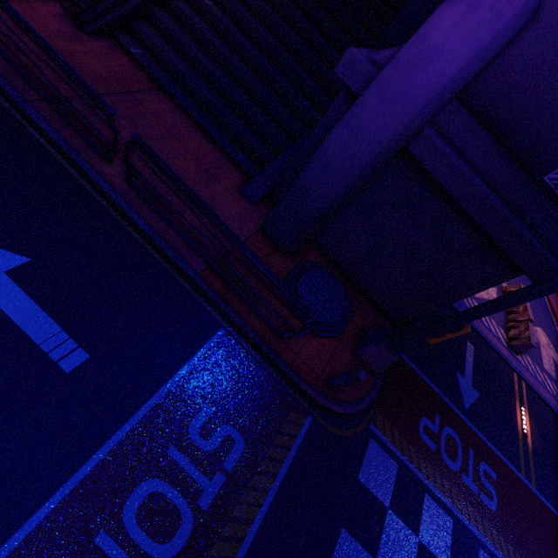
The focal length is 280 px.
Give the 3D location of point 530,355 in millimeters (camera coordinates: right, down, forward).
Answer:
(11572, 3510, 12836)

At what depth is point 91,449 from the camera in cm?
394

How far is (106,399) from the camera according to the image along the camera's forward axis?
4289 millimetres

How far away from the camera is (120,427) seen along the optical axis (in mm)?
4219

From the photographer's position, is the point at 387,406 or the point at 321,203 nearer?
the point at 321,203

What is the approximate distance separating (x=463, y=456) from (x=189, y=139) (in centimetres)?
1148

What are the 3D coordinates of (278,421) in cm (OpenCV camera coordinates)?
(-1, 280, 548)

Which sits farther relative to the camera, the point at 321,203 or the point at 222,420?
the point at 321,203

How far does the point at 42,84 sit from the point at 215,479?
876 centimetres

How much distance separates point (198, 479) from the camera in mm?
4398

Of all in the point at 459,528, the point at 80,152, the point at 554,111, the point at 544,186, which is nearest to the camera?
the point at 554,111

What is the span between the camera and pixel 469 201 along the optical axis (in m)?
5.51

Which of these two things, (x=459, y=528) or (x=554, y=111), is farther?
(x=459, y=528)

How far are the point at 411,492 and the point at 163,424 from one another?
18.6 feet

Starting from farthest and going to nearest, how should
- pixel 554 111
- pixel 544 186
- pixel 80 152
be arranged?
pixel 80 152 > pixel 544 186 > pixel 554 111

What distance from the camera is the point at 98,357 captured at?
14.7 ft

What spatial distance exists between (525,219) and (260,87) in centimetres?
777

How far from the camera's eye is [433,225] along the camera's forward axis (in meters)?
6.35

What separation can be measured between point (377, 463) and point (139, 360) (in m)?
5.47

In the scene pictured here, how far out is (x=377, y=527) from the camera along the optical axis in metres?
5.49

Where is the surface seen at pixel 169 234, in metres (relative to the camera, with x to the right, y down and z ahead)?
(-2.35, -0.96, 5.98)

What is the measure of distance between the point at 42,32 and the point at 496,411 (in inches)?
667

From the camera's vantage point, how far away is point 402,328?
7500 mm
